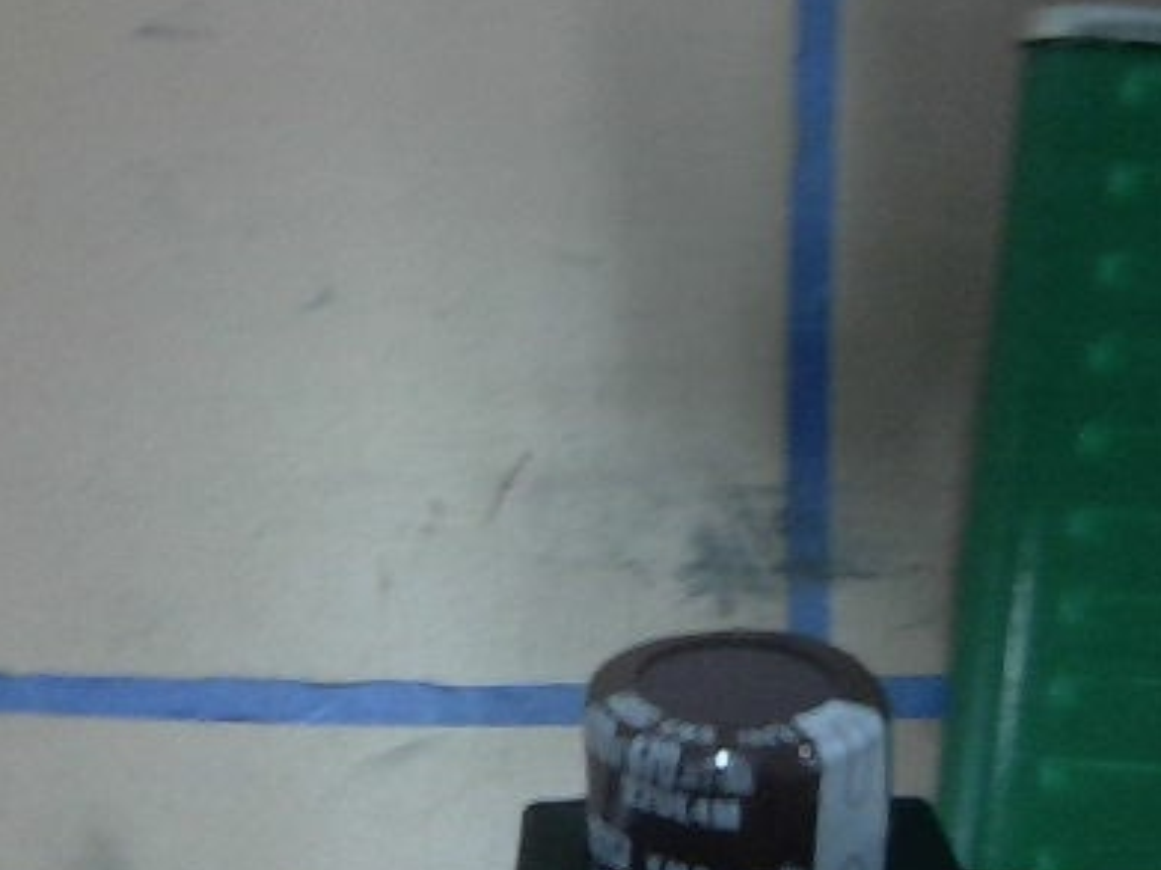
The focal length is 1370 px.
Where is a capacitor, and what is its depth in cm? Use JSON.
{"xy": [737, 749], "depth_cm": 13.1}
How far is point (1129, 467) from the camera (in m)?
0.247
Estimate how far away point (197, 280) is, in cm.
31.8
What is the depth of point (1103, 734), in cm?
24.9
